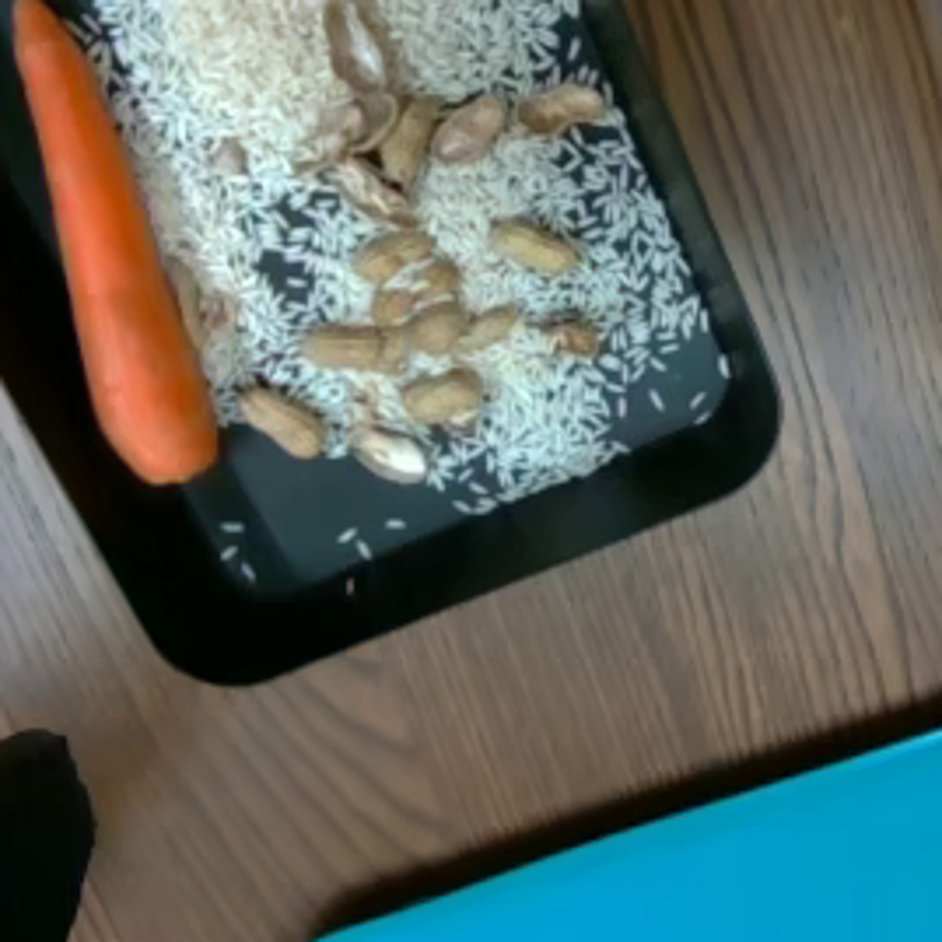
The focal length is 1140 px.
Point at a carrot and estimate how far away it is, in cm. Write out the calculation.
Pixel: (141, 362)
Opposite edges: (15, 3), (179, 480)
Size in the image = sqrt((179 - 15)**2 + (480 - 3)**2) = 504 px
Physical size ~ 13.4 cm
Distance = focal length * physical size / size in the image = 1140 * 13.4 / 504 = 30.3 cm
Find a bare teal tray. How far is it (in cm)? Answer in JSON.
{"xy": [919, 884], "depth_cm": 38.4}
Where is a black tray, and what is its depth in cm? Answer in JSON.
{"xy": [257, 597], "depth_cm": 35.2}
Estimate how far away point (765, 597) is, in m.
0.36
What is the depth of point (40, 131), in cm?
30.0
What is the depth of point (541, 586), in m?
0.35
